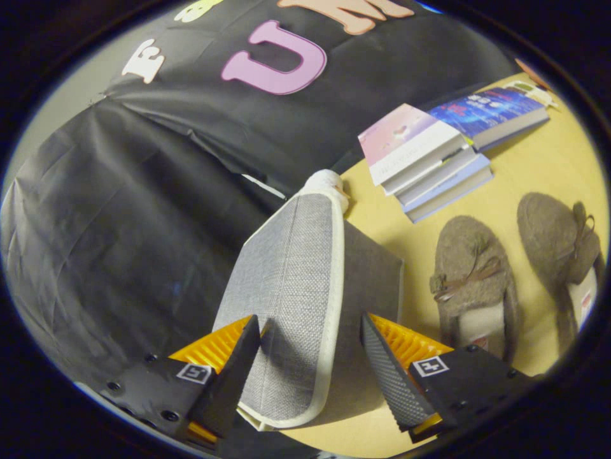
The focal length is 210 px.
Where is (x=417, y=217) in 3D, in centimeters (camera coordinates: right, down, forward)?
(17.7, -2.3, 29.6)

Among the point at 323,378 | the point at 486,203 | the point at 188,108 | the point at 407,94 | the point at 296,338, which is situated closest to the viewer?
the point at 323,378

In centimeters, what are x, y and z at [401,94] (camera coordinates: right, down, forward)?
(30.2, -50.5, 48.3)

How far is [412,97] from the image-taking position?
47.9cm

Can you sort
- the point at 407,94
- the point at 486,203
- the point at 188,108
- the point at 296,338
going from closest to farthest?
the point at 296,338, the point at 486,203, the point at 407,94, the point at 188,108

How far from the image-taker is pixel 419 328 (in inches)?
8.02

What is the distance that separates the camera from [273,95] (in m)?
0.57

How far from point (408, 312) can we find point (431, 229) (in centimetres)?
14.4

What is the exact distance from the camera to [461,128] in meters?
0.22

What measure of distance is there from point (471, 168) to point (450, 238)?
0.14 m

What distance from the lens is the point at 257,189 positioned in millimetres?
820

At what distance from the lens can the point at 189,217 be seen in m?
0.59

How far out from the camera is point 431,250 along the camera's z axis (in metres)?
0.26

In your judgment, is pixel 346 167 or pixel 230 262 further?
pixel 346 167

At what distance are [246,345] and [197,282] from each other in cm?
51.5

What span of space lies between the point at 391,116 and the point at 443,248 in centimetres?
37.1

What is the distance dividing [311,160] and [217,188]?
368mm

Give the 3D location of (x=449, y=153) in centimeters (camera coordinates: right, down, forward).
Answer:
(19.7, -12.3, 22.2)

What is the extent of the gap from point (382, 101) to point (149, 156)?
83.3 centimetres

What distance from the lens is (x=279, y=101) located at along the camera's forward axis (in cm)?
58.6

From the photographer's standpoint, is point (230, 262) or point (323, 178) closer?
point (323, 178)

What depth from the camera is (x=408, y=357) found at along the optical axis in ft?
0.24

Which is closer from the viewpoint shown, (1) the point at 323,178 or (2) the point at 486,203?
(2) the point at 486,203
